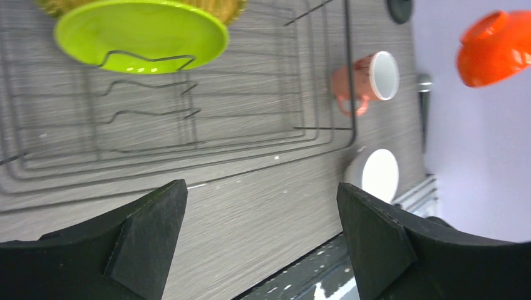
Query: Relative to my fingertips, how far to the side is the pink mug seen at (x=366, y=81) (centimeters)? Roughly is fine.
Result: right 17
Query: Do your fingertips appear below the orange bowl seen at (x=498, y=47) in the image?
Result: yes
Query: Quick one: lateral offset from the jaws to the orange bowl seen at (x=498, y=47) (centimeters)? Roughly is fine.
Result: right 30
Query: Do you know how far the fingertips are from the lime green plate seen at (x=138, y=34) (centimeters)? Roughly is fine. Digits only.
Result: 20
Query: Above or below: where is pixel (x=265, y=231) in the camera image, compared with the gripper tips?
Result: below
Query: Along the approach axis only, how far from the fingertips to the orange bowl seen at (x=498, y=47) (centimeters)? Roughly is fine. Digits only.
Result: 24
